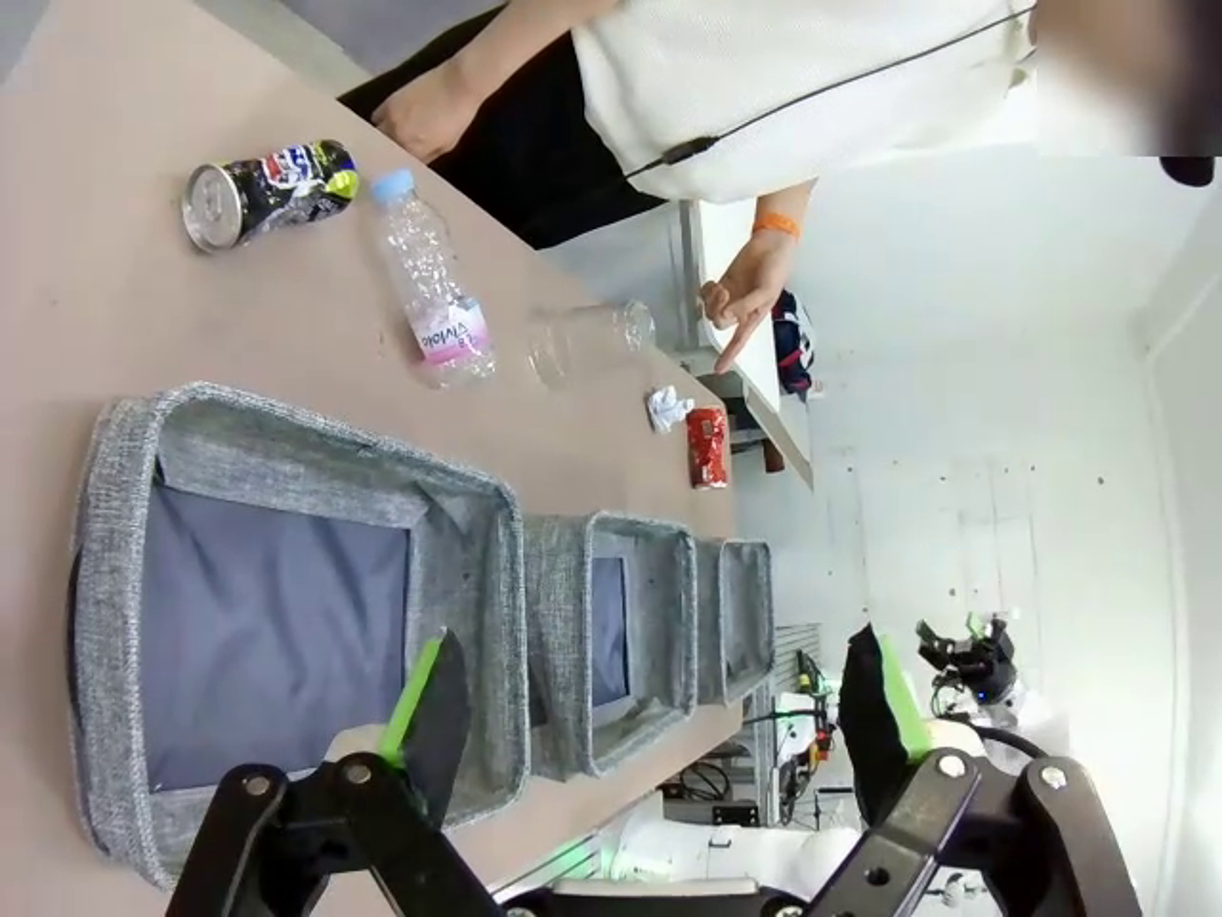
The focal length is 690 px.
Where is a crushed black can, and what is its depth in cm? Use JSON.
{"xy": [235, 201], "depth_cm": 30.6}
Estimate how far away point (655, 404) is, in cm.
92.7
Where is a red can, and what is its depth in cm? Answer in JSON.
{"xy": [707, 421], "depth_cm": 106.0}
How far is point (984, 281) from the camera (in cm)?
265.9
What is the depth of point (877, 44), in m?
0.549
